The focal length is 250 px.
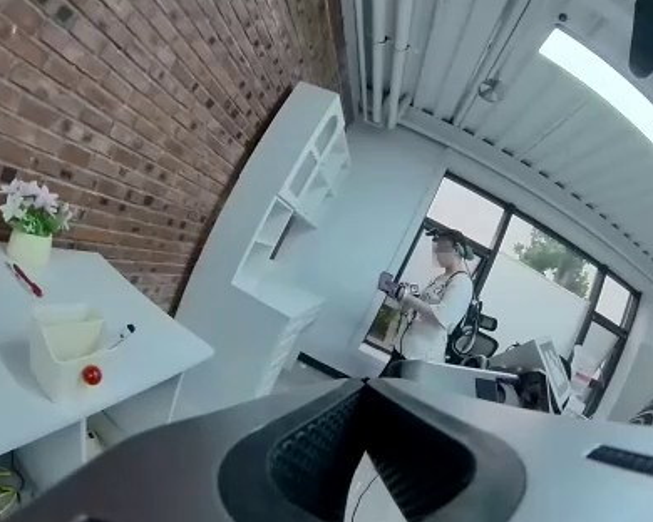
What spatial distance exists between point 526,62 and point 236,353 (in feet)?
8.308

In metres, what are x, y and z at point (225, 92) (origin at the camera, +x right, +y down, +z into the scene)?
(-0.457, -0.713, 0.957)

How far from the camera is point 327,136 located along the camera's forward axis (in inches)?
53.77

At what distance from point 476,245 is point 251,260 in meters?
2.271

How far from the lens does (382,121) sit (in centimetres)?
225.0

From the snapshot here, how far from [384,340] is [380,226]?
1170 millimetres

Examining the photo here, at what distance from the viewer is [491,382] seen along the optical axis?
144mm

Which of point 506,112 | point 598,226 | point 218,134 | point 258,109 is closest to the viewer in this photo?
point 218,134

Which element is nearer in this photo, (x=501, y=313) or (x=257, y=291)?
(x=257, y=291)

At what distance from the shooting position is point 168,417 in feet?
2.091

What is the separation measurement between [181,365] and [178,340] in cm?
10.1

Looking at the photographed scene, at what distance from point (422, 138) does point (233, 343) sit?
2.470 meters

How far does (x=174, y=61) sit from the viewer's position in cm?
67.7

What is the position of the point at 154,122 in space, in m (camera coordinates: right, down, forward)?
(-0.617, -0.471, 0.759)

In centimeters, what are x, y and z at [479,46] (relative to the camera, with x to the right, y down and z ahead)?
(101.4, -153.4, 123.4)

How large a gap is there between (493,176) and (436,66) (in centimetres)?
129.8

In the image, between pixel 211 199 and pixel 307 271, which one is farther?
pixel 307 271

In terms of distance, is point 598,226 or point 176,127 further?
point 598,226

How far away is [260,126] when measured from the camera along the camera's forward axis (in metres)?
1.291

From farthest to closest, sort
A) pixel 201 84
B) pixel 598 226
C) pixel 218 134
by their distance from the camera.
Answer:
pixel 598 226, pixel 218 134, pixel 201 84

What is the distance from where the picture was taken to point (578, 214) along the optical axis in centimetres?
192.7

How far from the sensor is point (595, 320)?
2.091m

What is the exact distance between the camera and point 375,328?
2.505 meters
